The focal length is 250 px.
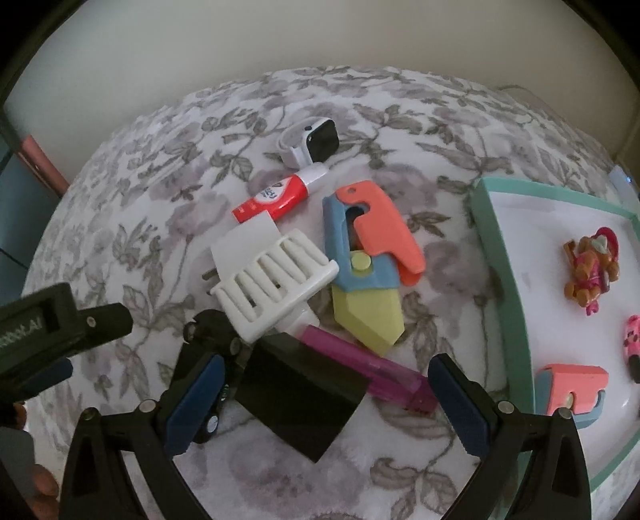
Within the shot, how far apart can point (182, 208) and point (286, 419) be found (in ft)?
0.650

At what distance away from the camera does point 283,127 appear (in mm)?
218

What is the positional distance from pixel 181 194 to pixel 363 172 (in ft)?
0.565

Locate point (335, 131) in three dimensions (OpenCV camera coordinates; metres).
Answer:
(0.009, -0.125, 0.177)

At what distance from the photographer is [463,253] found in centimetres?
14.1

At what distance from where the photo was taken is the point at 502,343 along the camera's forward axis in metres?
0.115

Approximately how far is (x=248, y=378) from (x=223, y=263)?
2.57 inches

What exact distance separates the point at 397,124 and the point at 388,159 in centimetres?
6.1

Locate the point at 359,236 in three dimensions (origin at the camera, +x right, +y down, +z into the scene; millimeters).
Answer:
(19, -25, 134)

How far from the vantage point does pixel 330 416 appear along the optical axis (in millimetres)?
86

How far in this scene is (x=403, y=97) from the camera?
0.723 feet

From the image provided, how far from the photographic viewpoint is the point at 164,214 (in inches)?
7.69

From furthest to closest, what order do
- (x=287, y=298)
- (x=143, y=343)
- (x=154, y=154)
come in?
(x=154, y=154), (x=143, y=343), (x=287, y=298)

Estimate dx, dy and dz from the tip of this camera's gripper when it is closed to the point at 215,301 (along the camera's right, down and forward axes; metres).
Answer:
(-0.072, -0.023, 0.022)

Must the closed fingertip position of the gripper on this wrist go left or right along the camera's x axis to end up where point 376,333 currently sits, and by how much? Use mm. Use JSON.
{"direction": "right", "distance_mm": 24}

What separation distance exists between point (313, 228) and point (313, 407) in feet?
0.369

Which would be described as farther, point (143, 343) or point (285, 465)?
point (143, 343)

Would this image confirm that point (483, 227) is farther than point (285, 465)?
Yes

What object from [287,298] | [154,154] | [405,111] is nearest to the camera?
[287,298]

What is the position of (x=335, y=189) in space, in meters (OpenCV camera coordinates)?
(0.008, -0.069, 0.173)

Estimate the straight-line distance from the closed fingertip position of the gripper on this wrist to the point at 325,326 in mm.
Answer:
14

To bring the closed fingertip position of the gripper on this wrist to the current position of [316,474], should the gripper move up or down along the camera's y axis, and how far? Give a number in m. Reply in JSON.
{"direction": "down", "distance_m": 0.068}

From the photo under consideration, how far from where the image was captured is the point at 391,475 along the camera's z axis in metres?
0.098

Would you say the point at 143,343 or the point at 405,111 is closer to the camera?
the point at 143,343

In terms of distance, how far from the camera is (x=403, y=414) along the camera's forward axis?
112 millimetres

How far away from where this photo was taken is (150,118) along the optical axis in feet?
1.146

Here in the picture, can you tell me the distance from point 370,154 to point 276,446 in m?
0.219
